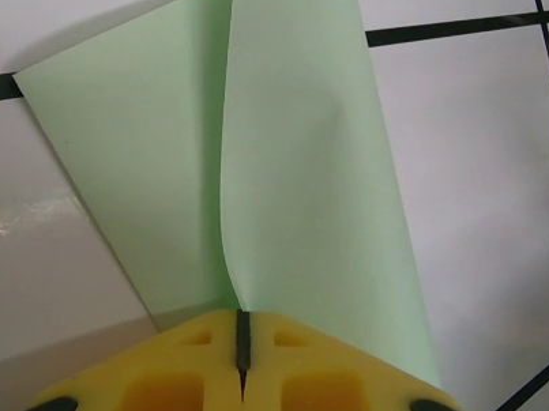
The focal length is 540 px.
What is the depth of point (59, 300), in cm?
8.3
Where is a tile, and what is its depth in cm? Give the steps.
Position in the image: (470, 100)
Edge pixels: (454, 38), (530, 377)
Size in the image = sqrt((530 - 454)^2 + (377 - 38)^2) = 347 px
Actual size: about 9.5 cm
Distance from the camera = focal length * actual size / size in the image = 540 * 9.5 / 347 = 14.8 cm
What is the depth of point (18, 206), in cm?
8.1
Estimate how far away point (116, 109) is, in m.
0.090
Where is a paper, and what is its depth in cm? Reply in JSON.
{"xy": [215, 132], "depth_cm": 9.7}
